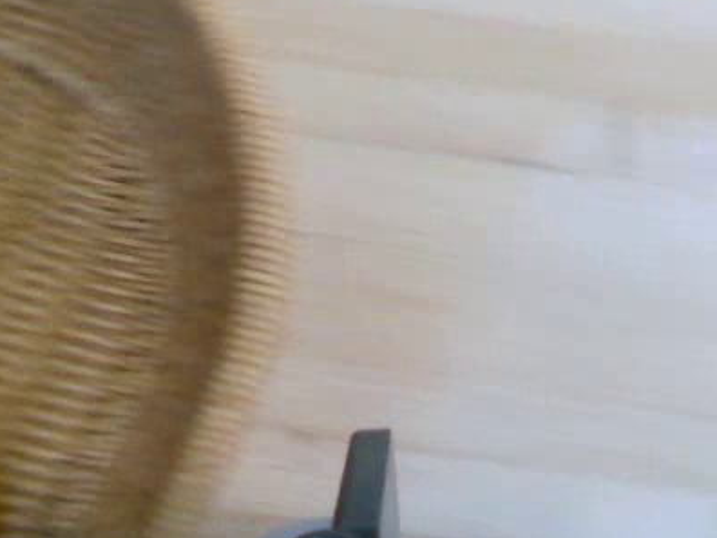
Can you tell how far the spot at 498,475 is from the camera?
Approx. 32.5 cm.

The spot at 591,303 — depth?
Approx. 33.2 cm.

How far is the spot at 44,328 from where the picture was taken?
Approx. 31.7 cm.

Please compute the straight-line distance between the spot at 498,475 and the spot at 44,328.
Approx. 13.8 cm.

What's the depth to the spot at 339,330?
Approx. 33.7 cm.

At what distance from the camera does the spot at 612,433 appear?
Approx. 32.5 cm.

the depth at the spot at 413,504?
Approx. 32.5 cm.

